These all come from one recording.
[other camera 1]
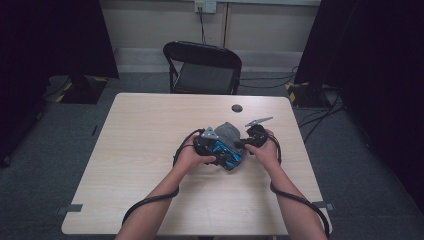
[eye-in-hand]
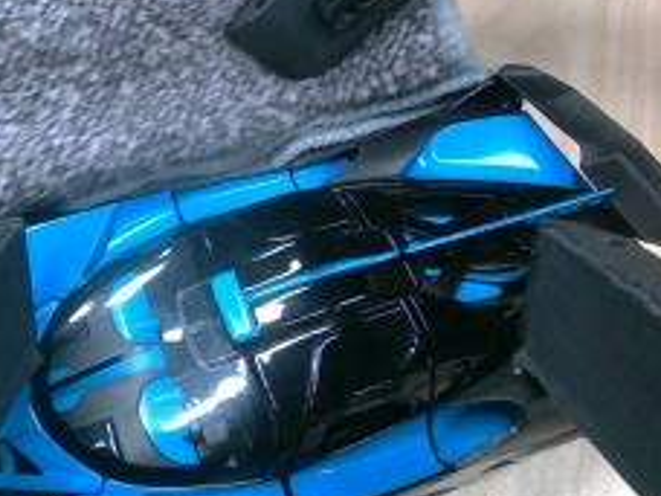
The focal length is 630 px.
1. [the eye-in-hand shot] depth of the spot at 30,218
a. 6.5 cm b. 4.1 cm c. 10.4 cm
c
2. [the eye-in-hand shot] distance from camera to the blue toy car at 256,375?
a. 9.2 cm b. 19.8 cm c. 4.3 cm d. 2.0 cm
a
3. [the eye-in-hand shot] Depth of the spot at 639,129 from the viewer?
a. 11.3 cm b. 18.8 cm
b
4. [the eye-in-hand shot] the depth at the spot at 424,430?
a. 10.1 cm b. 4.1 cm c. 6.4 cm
a
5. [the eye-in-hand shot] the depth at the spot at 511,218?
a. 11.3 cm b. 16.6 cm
a
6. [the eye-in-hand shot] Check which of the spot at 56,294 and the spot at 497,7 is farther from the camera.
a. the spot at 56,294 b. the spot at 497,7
b
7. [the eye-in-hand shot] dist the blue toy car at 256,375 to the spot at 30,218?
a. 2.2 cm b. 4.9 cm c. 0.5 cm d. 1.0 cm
b
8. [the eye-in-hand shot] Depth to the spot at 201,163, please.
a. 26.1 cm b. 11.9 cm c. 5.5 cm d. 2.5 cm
b
